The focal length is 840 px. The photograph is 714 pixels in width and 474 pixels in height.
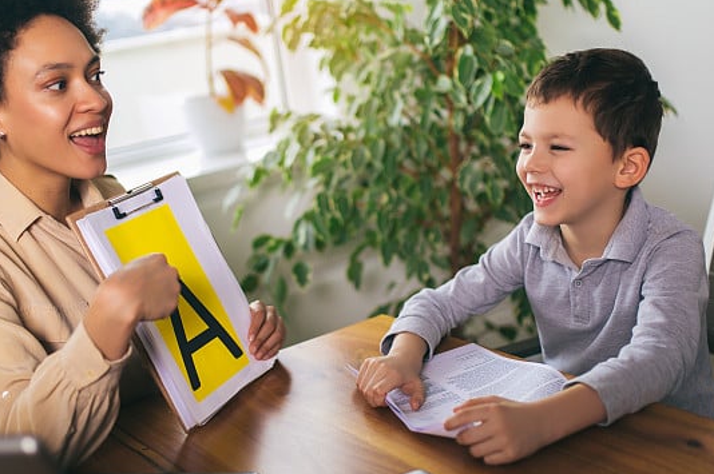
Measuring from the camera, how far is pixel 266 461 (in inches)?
38.9

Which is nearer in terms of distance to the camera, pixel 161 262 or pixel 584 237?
pixel 161 262

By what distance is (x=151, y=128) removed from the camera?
2458mm

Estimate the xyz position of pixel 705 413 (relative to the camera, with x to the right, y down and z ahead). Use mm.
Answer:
(527, 268, 1302)

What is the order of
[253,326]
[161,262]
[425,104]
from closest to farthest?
[161,262] → [253,326] → [425,104]

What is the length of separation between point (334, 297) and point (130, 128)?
2.54 feet

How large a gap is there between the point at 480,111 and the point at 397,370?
3.94ft

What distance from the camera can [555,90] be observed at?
131 centimetres

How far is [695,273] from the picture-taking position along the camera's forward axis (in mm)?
1211

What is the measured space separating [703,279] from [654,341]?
0.60 ft

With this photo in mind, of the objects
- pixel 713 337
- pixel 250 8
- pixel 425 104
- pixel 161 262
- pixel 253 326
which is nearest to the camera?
pixel 161 262

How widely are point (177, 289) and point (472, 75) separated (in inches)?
42.5

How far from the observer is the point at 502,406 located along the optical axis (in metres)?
0.94

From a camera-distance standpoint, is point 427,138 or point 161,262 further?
point 427,138

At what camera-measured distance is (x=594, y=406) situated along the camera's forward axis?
3.19ft

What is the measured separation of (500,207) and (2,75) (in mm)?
1342

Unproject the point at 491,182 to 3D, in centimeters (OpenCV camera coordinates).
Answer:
(32, -13, 205)

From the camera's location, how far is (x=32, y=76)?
1.19 meters

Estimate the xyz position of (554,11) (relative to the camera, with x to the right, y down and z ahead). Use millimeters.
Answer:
(581, -667, 2540)

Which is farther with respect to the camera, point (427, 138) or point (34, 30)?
point (427, 138)

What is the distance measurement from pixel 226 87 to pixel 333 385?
4.92 ft

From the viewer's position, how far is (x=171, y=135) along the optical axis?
2505mm

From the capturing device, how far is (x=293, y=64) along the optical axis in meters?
2.62
